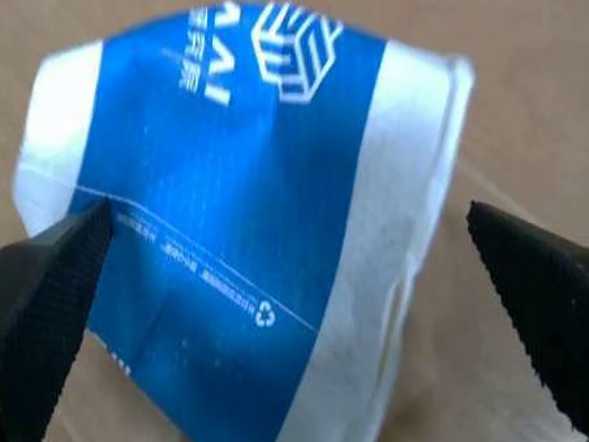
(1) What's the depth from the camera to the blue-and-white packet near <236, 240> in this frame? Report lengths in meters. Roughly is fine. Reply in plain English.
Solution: In camera coordinates, the blue-and-white packet near <236, 240> has a depth of 0.13 m.
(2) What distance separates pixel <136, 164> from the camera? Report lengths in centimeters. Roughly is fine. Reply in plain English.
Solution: Seen from the camera, pixel <136, 164> lies at a depth of 12 cm.
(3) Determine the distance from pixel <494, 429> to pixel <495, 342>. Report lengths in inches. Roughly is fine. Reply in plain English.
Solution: Pixel <494, 429> and pixel <495, 342> sit about 1 in from each other.
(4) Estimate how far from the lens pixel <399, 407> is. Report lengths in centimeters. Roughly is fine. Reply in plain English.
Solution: Relative to the camera, pixel <399, 407> sits at a depth of 16 cm.
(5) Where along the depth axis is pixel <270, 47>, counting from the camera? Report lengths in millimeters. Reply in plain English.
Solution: Pixel <270, 47> is at a depth of 130 mm.
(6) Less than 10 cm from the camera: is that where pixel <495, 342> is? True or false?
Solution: false
